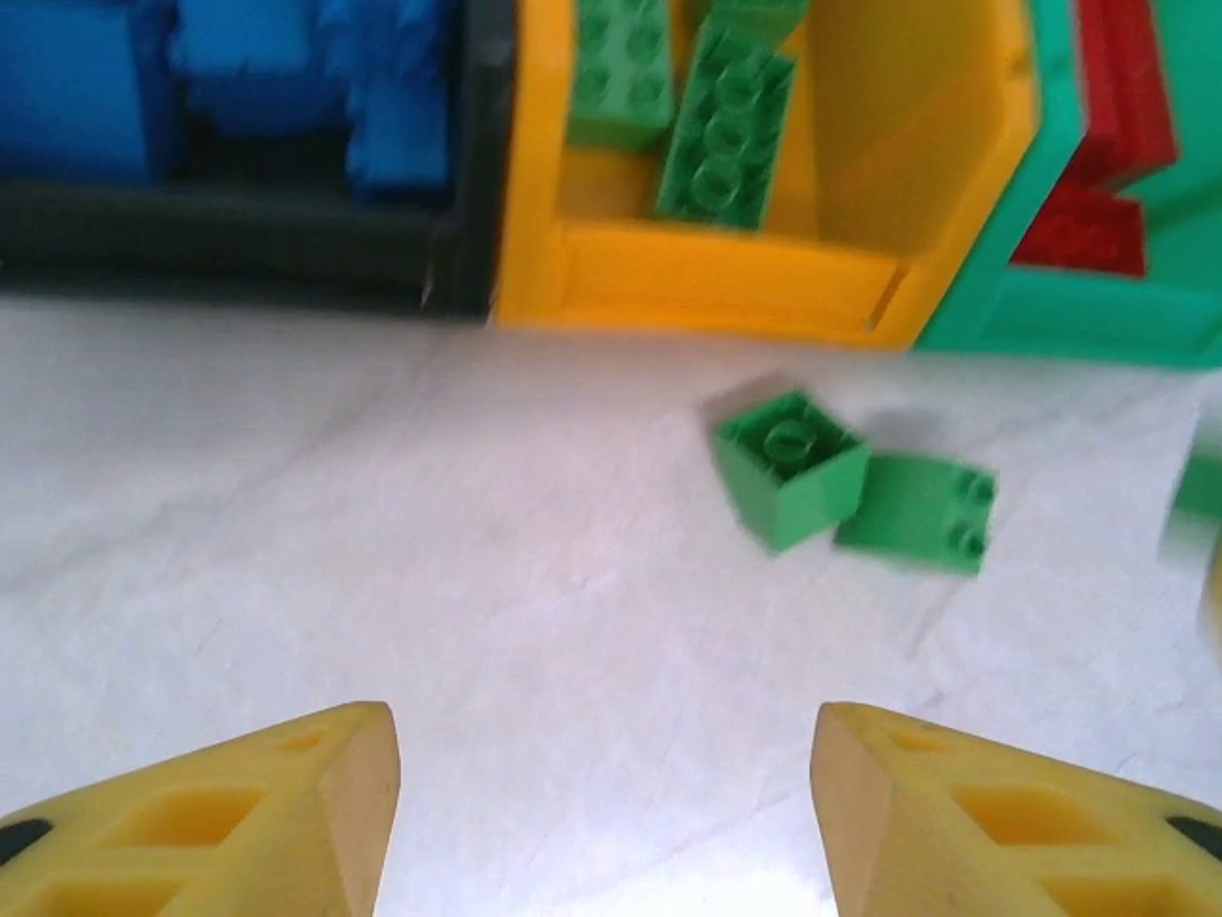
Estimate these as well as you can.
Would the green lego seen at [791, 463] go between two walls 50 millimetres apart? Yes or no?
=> Yes
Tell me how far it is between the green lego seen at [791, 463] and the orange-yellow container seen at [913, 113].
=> 100 millimetres
